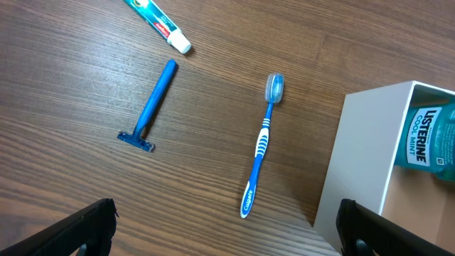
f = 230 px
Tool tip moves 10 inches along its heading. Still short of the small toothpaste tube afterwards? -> No
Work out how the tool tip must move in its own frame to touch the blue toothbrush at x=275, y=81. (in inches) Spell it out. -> Two inches right; zero inches up; eight inches forward
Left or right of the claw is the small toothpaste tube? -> Left
